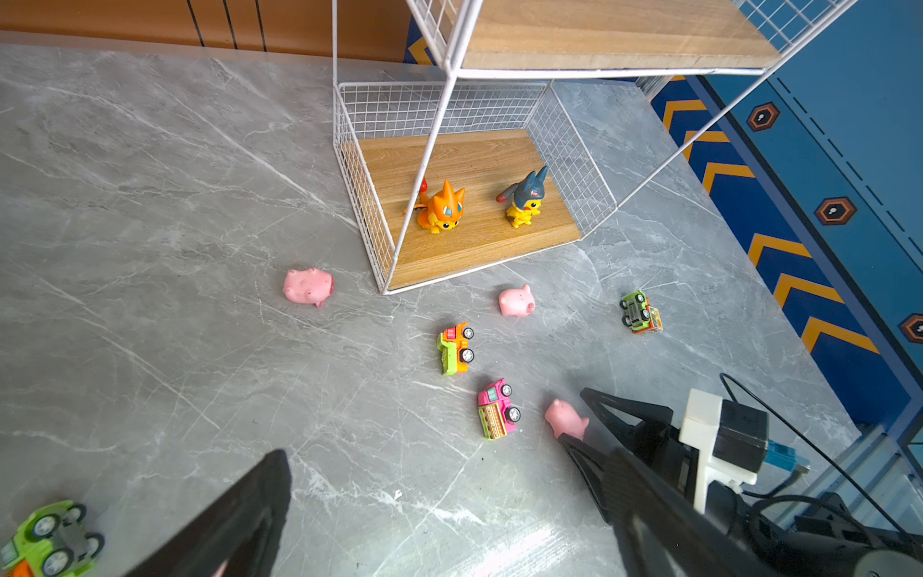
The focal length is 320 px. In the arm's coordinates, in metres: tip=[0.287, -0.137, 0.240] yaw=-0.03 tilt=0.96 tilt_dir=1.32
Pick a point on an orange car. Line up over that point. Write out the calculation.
Orange car: at (453, 337)
Where the gripper would land: (369, 460)
Gap right in the image ≈ 0.071 m
Gap up in the image ≈ 0.103 m
Image right, in the arm's axes = (cos(yaw), sin(yaw)) = (cos(-0.03), sin(-0.03)) = (1.000, -0.030)
Image up, in the arm's axes = (-sin(yaw), cos(yaw)) = (0.030, 1.000)
Move = gap right * image right + gap up * image up = 0.071 * (1.000, -0.030) + 0.103 * (0.030, 1.000) = (0.074, 0.101) m
Target = tip + move = (0.287, -0.137) + (0.074, 0.101) = (0.361, -0.036) m
Length of the move = sqrt(0.074^2 + 0.101^2) = 0.125 m
Lined up to begin with (within 0.02 m)? 0.125 >= 0.02, so no
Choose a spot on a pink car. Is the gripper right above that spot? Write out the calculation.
Pink car: at (498, 413)
Where the gripper would land: (369, 460)
Gap right in the image ≈ 0.116 m
Gap up in the image ≈ 0.036 m
Image right, in the arm's axes = (cos(yaw), sin(yaw)) = (cos(-0.03), sin(-0.03)) = (1.000, -0.030)
Image up, in the arm's axes = (-sin(yaw), cos(yaw)) = (0.030, 1.000)
Move = gap right * image right + gap up * image up = 0.116 * (1.000, -0.030) + 0.036 * (0.030, 1.000) = (0.117, 0.033) m
Target = tip + move = (0.287, -0.137) + (0.117, 0.033) = (0.404, -0.104) m
Length of the move = sqrt(0.117^2 + 0.033^2) = 0.122 m
Lined up (within 0.02 m)? 0.122 >= 0.02, so no
